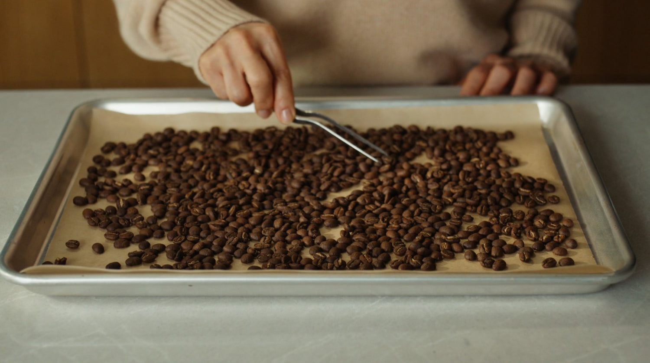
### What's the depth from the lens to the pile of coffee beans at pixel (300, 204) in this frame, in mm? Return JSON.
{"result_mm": 698}

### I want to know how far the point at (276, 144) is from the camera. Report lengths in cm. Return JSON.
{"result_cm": 76.9}

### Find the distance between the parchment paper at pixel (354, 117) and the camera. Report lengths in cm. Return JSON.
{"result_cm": 79.2}

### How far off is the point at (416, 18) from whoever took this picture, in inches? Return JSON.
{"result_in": 33.0}

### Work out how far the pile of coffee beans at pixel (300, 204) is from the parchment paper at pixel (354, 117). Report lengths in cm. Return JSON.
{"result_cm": 12.2}

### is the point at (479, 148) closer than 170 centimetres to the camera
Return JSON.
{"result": true}

